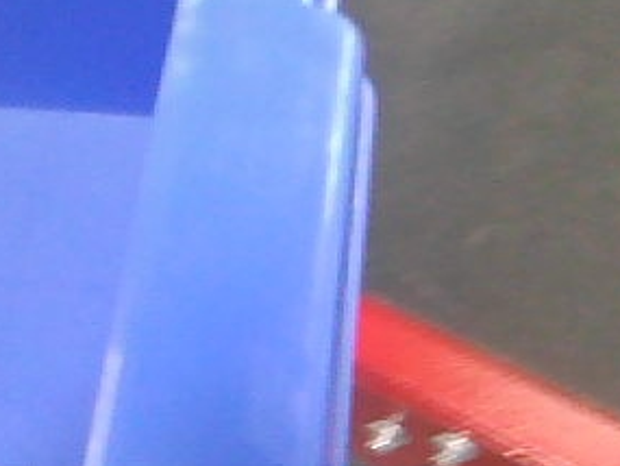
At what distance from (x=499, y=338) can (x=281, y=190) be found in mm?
405

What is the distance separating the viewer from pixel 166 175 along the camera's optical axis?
0.12 metres

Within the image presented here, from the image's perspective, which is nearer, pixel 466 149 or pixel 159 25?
pixel 159 25

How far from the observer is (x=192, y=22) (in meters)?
0.13

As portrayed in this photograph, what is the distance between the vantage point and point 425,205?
0.55m

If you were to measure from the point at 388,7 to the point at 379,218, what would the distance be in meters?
0.14

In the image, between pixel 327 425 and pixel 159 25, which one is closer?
pixel 327 425

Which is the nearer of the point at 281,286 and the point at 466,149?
the point at 281,286

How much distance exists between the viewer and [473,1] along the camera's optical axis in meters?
0.62

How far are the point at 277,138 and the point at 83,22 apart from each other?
0.18m

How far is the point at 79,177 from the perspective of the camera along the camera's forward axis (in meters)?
0.31

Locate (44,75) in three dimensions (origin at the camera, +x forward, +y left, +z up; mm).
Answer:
(307, 77, 46)

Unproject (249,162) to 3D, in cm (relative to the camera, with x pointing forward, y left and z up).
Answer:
(11.7, 0.7, 0.8)

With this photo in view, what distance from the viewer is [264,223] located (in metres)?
0.11

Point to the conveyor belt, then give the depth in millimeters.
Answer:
(618,92), 590 millimeters

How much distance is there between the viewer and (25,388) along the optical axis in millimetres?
278

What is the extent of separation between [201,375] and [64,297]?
0.20 metres

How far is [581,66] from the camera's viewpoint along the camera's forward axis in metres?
0.60
